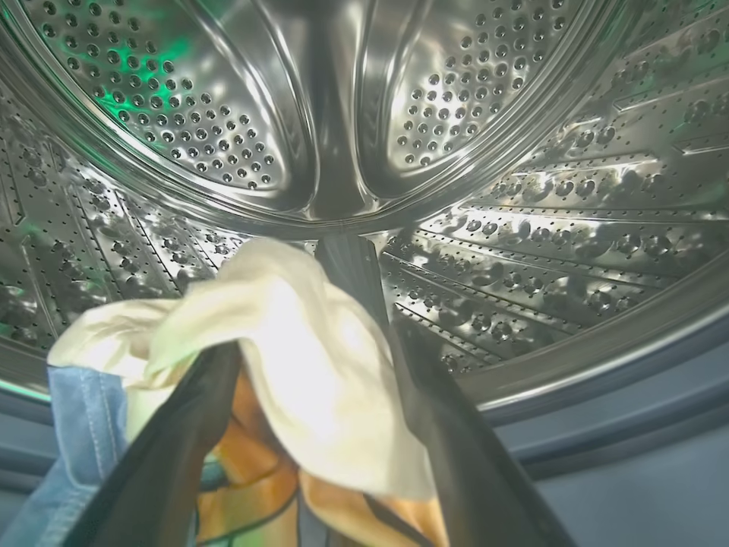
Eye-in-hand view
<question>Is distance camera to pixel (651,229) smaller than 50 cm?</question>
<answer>Yes.</answer>
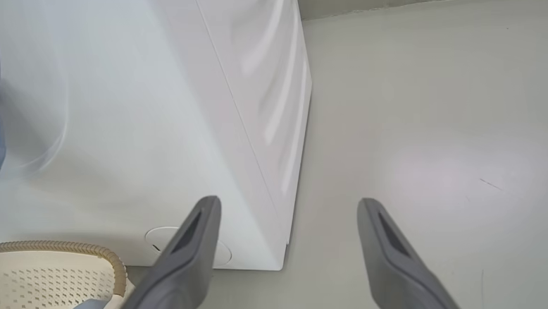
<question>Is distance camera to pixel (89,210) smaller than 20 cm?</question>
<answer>No.</answer>
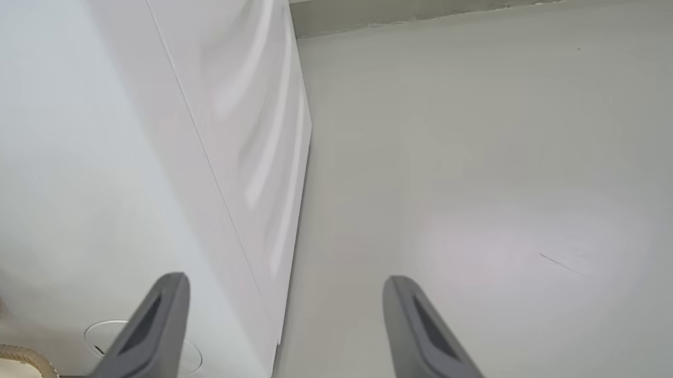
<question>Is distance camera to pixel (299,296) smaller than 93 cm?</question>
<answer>Yes.</answer>
